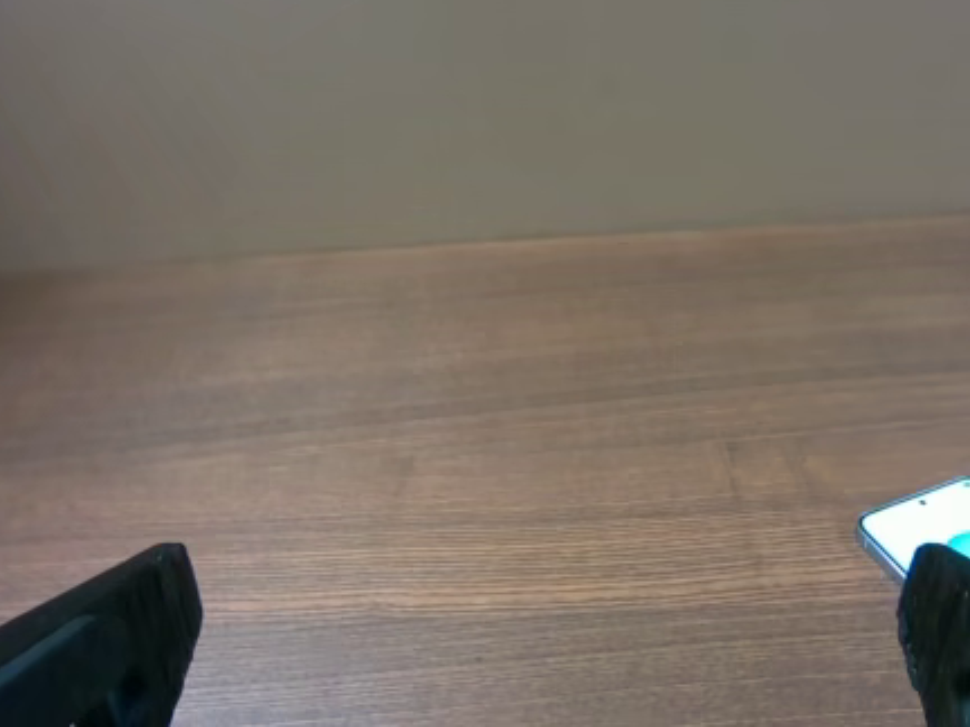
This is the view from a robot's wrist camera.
sideways offset of the phone from fingertips (cm; use signs: + is right): +17
the phone ahead of fingertips along the approach axis (cm): 17
